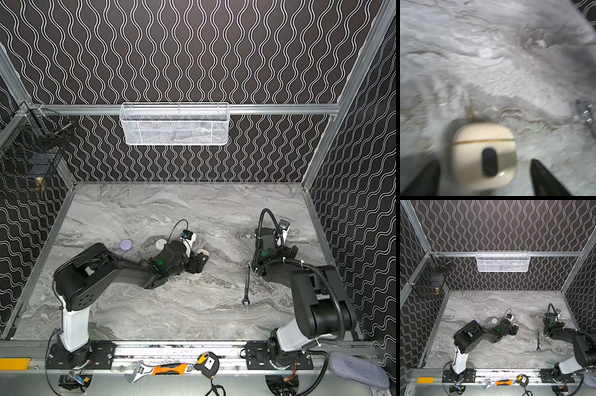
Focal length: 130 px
From the hand camera's perspective, the cream charging case seen at (483, 146) is offset from the gripper centerline by 1.6 cm up.
Centering the tool tip on the cream charging case seen at (483, 146) calls for a sideways translation of 0.1 cm to the left.
